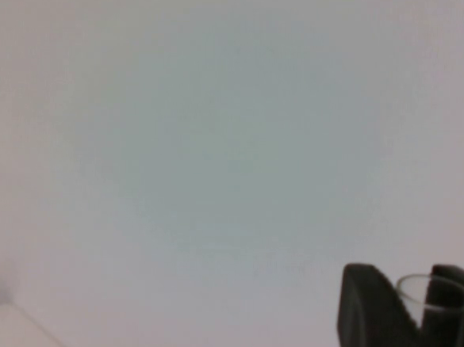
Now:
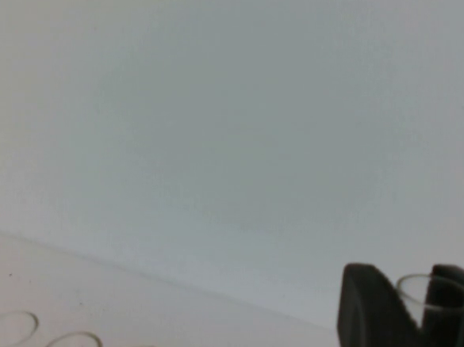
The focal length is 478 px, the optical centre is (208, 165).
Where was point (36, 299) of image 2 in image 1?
out of view
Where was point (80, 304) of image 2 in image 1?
out of view
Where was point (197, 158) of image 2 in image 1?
out of view
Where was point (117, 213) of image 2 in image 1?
out of view
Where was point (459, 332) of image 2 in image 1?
on the gripper
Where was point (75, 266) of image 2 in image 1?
out of view
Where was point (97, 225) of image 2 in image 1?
out of view
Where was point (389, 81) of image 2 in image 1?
out of view
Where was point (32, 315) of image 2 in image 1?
out of view
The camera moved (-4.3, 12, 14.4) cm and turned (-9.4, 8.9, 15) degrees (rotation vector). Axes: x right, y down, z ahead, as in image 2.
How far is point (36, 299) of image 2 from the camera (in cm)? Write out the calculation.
Same point in image 1: out of view, so can't triangulate
Estimated depth ≈ 34.3 cm
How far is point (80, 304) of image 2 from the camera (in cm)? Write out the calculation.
Same point in image 1: out of view, so can't triangulate
Estimated depth ≈ 33.9 cm
